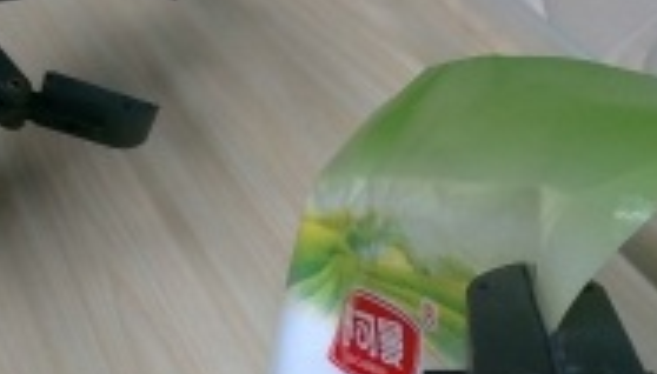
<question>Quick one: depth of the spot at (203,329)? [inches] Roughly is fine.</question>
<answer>approx. 12 in</answer>
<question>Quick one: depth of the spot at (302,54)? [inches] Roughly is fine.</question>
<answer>approx. 14 in</answer>
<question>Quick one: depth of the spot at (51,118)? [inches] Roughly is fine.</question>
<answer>approx. 12 in</answer>
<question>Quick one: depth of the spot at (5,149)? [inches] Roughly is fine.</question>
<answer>approx. 16 in</answer>
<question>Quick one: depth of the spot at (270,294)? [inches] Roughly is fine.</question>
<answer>approx. 12 in</answer>
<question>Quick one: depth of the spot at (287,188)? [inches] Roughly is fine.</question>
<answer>approx. 13 in</answer>
